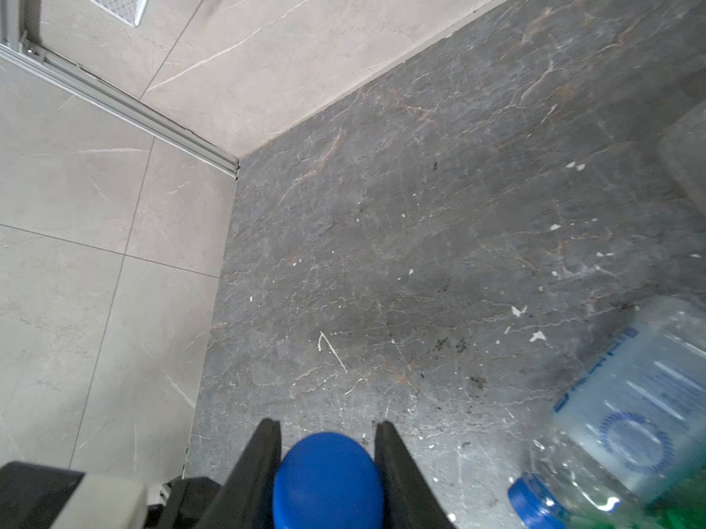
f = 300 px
Question: Measure the straight-line distance from the pale label at <654, 412> to the blue bottle cap at <328, 481>.
A: 9.4cm B: 20.2cm C: 13.8cm D: 6.4cm
Answer: B

Question: Which is the more faraway one, the pale label at <654, 412> or the blue bottle cap at <328, 481>?
A: the blue bottle cap B: the pale label
Answer: B

Question: Does point <141, 34> appear deeper in the image than point <558, 301>?
A: No B: Yes
Answer: B

Question: Estimate, in the real 3D scene, the distance from point <558, 301> to point <674, 82>.
A: 17.5cm B: 9.8cm
Answer: A

